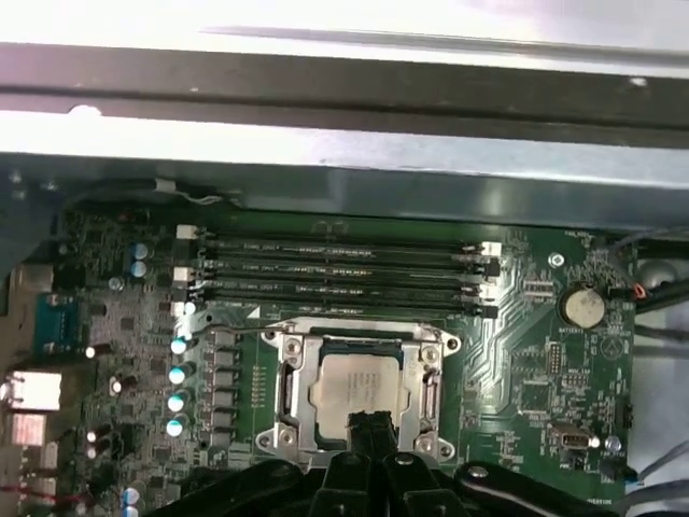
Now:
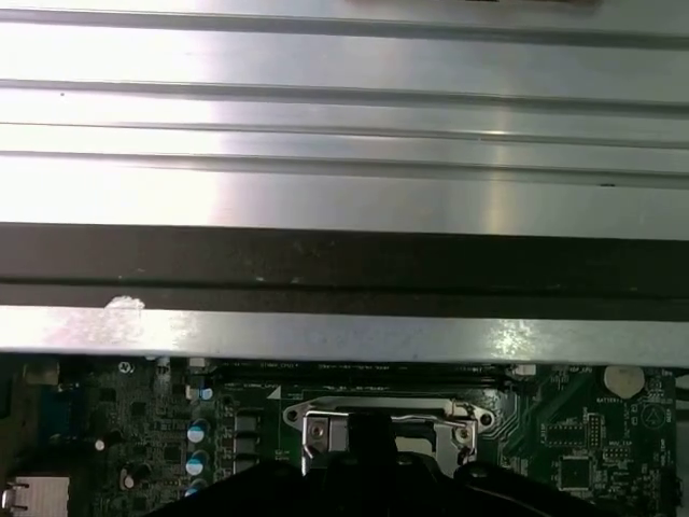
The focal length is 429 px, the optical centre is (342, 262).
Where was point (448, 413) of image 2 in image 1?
[416, 336]
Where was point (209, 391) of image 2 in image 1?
[191, 306]
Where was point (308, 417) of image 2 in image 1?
[284, 335]
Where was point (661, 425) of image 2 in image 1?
[619, 356]
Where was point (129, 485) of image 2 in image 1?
[117, 389]
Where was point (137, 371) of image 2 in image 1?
[126, 288]
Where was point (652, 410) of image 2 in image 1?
[611, 342]
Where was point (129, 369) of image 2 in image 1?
[119, 286]
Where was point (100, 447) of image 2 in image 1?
[91, 354]
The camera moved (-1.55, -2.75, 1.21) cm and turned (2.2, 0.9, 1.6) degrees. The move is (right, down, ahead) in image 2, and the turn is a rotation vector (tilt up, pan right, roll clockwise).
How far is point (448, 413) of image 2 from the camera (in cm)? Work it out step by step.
In image 1: (416, 336)
Lens distortion: small
Corrected for the turn = (416, 336) rotated by (-2.2, -0.9, -1.6) degrees = (412, 351)
Parallax in y = 351 − 413 = -62 px
Pixels from centre = 351 − 262 = 89 px
Depth = (focal length × move down − pixels from centre × move ahead) / parallax = (429 × (-2.75) − 89 × 1.21) / (-62) = (-1179.75 − 107.69) / (-62) = -1287.44 / (-62) = 20.8 cm
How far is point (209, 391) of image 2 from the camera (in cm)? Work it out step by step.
In image 1: (191, 306)
Lens distortion: small
Corrected for the turn = (191, 306) rotated by (-2.2, -0.9, -1.6) degrees = (184, 327)
Parallax in y = 327 − 391 = -64 px
Pixels from centre = 327 − 262 = 65 px
Depth = (focal length × move down − pixels from centre × move ahead) / parallax = (429 × (-2.75) − 65 × 1.21) / (-64) = (-1179.75 − 78.65) / (-64) = -1258.4 / (-64) = 19.7 cm
